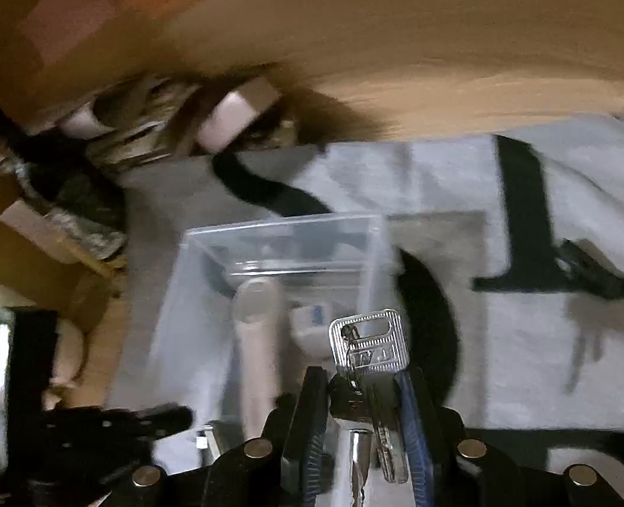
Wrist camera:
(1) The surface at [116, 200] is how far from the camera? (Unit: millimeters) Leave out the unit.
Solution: 331
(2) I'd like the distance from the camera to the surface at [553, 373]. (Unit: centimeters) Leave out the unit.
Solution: 19.6
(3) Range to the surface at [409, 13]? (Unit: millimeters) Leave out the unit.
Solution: 272
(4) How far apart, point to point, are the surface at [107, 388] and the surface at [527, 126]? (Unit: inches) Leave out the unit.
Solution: 20.6
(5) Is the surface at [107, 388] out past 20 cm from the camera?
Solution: Yes.
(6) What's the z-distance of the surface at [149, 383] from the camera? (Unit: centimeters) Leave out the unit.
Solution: 23.3
